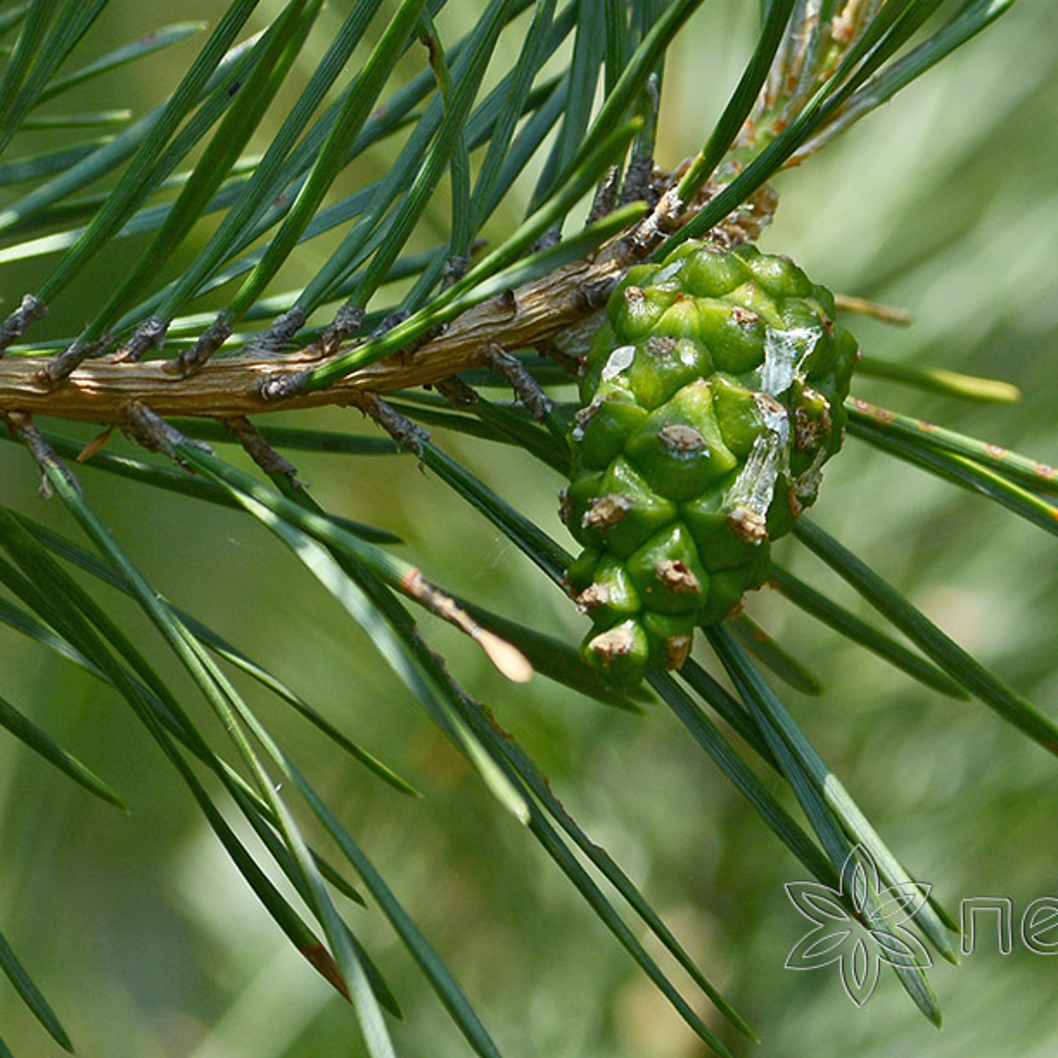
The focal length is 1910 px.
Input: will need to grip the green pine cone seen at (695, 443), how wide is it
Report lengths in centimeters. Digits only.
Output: 1.8
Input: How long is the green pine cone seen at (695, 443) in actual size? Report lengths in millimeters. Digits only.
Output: 34
